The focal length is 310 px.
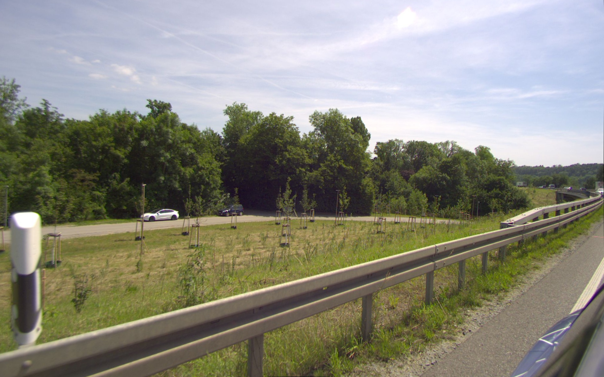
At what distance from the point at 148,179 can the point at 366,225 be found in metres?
31.5

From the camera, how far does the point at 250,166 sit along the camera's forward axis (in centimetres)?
5993

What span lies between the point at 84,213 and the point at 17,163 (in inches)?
400

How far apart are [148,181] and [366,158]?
38.5m

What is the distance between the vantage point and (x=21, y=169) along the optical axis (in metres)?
35.7

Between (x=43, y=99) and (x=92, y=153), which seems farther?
(x=43, y=99)

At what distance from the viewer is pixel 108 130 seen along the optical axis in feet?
130

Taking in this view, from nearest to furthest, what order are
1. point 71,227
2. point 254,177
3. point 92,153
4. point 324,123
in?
point 71,227 < point 92,153 < point 254,177 < point 324,123

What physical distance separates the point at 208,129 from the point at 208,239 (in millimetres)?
39273

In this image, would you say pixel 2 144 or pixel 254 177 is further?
pixel 254 177

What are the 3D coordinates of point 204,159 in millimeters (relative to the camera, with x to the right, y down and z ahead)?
(-13839, -3677, 46009)

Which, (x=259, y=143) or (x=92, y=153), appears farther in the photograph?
(x=259, y=143)

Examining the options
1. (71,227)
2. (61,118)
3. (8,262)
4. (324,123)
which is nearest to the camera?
(8,262)

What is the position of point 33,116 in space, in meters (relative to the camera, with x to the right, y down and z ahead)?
(-34.26, -8.57, 40.50)

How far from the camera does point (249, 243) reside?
23244 millimetres

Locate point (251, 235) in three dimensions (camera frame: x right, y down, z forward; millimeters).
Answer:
(-4603, 4801, 30749)

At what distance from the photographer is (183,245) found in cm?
2461

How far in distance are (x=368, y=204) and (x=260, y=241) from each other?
3795 cm

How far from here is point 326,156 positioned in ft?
194

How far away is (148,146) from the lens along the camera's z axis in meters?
41.1

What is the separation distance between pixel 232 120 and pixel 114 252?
142 feet

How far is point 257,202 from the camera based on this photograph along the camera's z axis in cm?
5998

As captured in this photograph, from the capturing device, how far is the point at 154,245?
23935 mm
